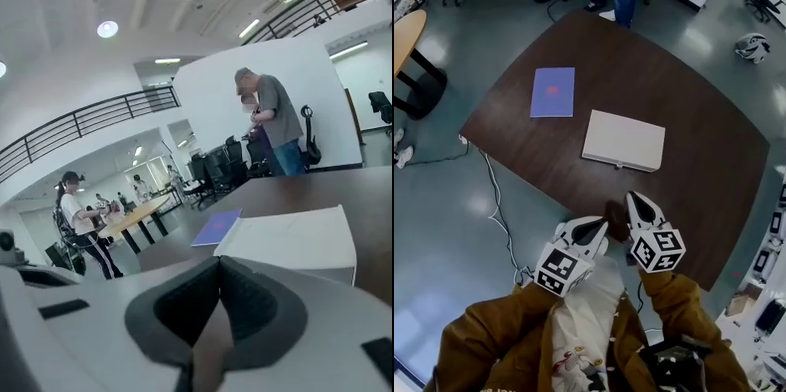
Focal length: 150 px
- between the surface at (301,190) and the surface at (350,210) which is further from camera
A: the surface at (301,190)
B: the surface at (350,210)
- A: the surface at (301,190)
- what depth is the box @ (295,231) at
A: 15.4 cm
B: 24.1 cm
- B: 24.1 cm
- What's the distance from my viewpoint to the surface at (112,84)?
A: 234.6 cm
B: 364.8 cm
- B: 364.8 cm
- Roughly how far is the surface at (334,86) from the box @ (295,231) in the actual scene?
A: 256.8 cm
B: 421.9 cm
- A: 256.8 cm
